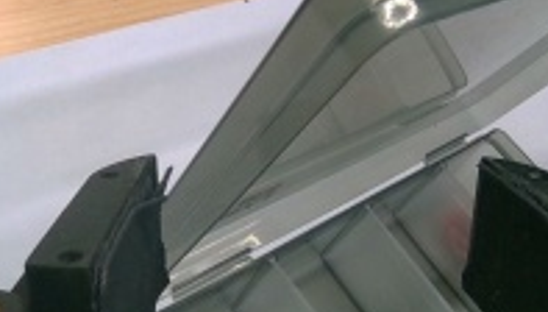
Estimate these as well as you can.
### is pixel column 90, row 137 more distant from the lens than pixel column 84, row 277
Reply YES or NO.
YES

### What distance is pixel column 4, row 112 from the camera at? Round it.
10 inches

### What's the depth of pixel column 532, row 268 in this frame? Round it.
3 inches

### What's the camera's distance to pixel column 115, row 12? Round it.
13 inches

